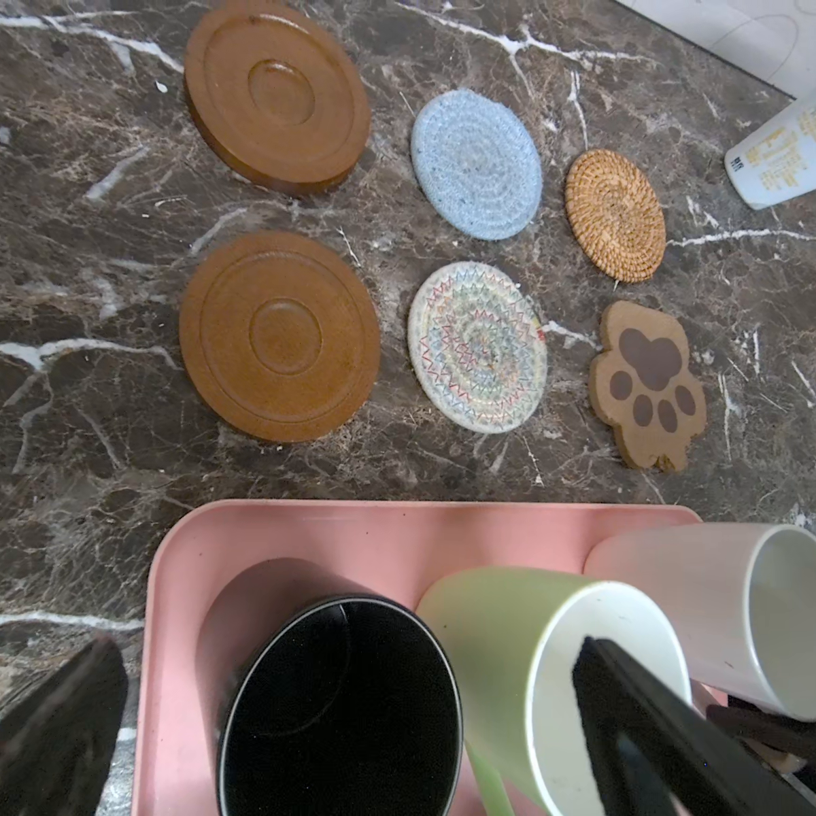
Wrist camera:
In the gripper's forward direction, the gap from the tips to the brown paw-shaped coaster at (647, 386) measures 25 cm.
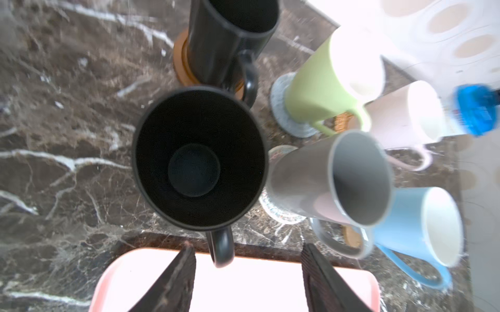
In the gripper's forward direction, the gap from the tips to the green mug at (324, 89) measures 15 cm.
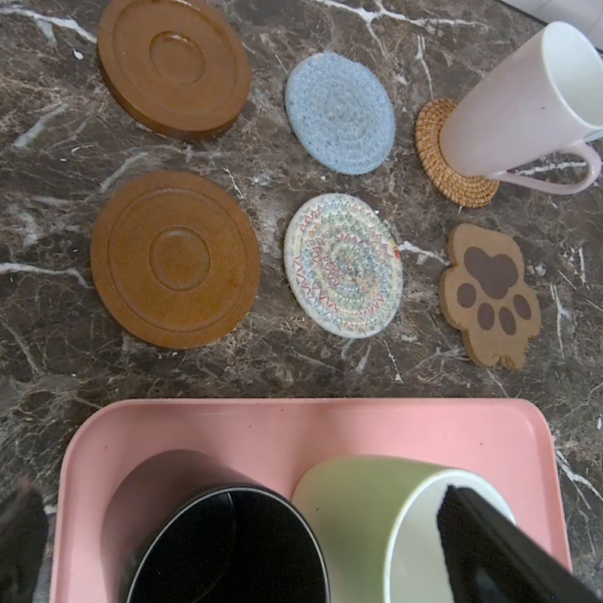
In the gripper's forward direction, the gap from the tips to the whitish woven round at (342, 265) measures 21 cm.
